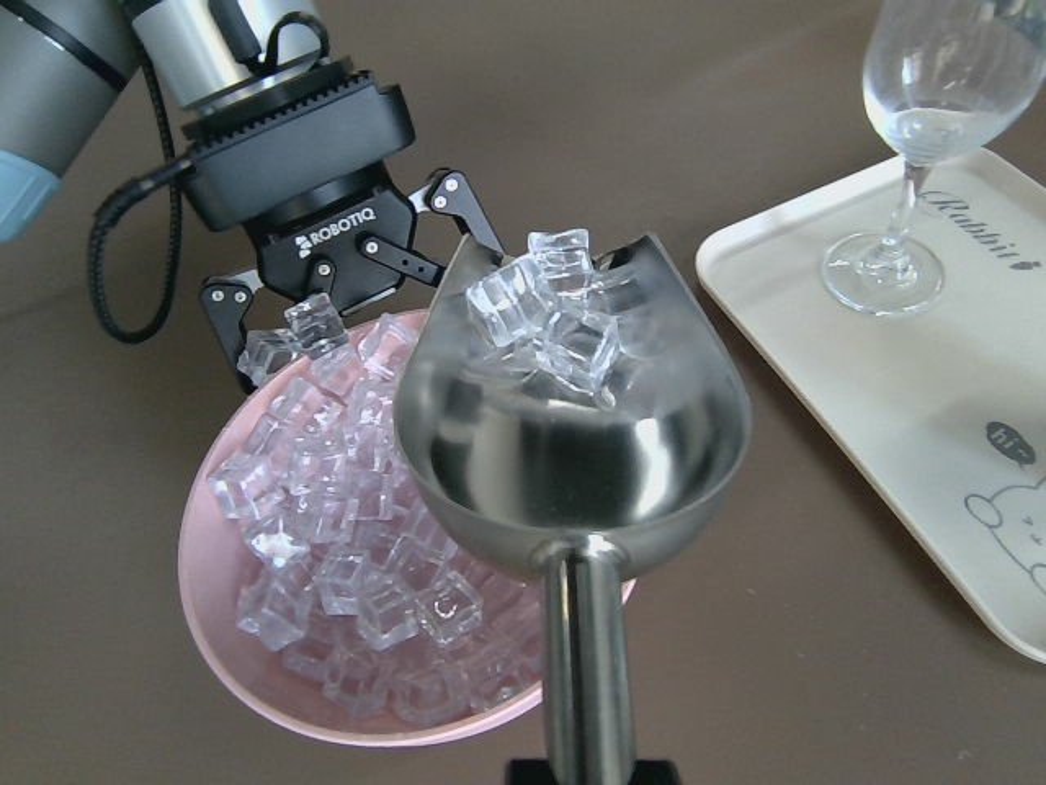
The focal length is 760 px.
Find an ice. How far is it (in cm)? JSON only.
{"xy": [314, 319], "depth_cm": 35.1}
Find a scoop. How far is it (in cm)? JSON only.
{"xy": [576, 491], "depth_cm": 17.2}
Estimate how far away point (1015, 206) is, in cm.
48.1
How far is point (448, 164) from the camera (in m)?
0.593
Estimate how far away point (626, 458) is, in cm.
17.5
